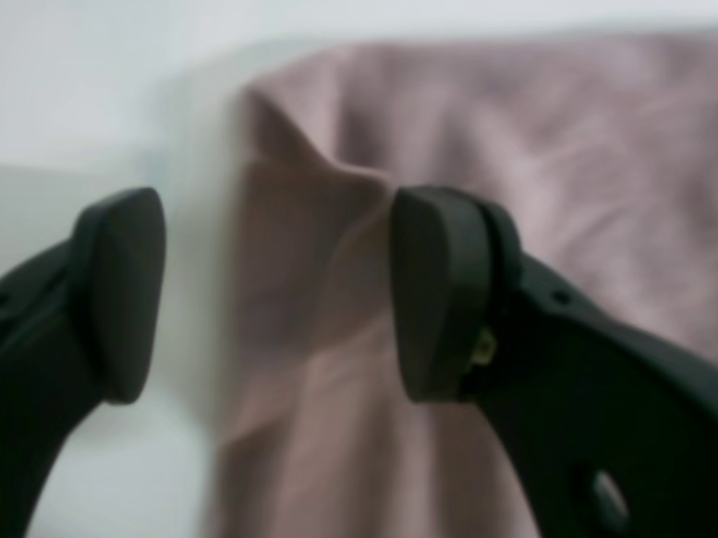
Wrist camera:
- Check: the spot at (280, 314) nearer than 10 inches to camera?
- Yes.
- Is the spot at (99, 232) located more distant from the camera compared to the spot at (568, 42)?
- No.
- What's the camera depth reading for the spot at (144, 422)?
- 5.1 inches.
- How far do you reckon the spot at (371, 316) is from the spot at (280, 314)?
- 0.9 inches.
- Depth order question: does the spot at (123, 48) come after the spot at (608, 462) going away from the camera?
- Yes.
- Estimate the distance from the camera to the spot at (371, 316).
- 5.2 inches.
- For the log: distance between the spot at (608, 462) and the spot at (568, 42)?
- 4.1 inches.
- Estimate the real-world distance between the spot at (99, 232) and the spot at (144, 422).
- 2.9 inches.
